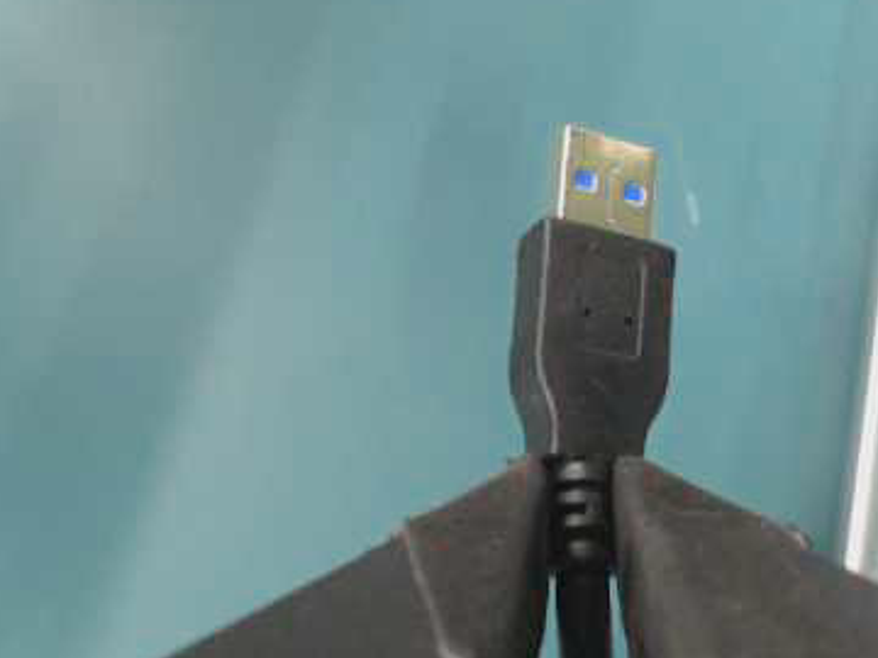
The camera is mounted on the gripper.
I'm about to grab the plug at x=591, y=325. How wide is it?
0.6 inches.

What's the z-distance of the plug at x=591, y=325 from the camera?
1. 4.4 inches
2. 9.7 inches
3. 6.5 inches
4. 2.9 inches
3

